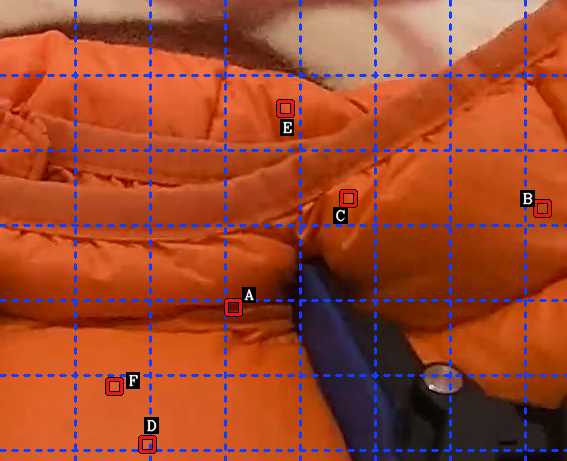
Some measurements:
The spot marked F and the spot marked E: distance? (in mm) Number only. 68
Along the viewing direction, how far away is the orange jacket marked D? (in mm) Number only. 80
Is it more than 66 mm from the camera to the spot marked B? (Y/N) Y
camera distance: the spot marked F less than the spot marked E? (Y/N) Y
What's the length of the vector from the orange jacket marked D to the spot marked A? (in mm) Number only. 36
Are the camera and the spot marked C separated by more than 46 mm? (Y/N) Y
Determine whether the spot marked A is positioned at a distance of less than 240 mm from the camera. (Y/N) Y
